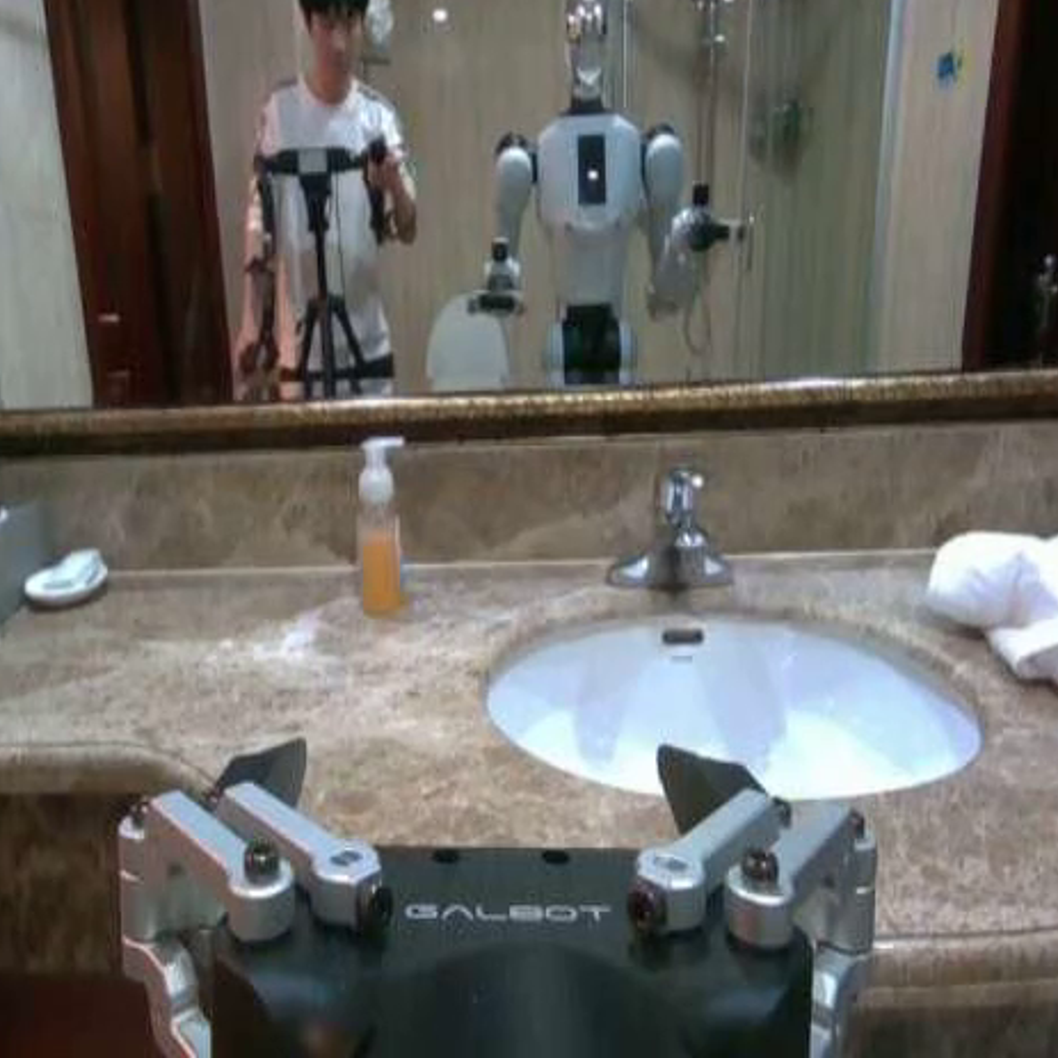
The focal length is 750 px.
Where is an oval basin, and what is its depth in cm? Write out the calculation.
Position in the image: (830, 716)
Opposite edges: (489, 698), (971, 715)
Apparent size = sqrt((971 - 489)^2 + (715 - 698)^2) = 482 px
Physical size: about 44.1 cm
Distance = focal length * physical size / apparent size = 750 * 44.1 / 482 = 68.6 cm
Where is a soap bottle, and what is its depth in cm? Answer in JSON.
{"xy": [378, 526], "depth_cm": 88.2}
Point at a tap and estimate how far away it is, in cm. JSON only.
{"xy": [682, 560], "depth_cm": 88.5}
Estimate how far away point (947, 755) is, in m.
0.64
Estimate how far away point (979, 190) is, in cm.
199.7
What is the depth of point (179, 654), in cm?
84.2
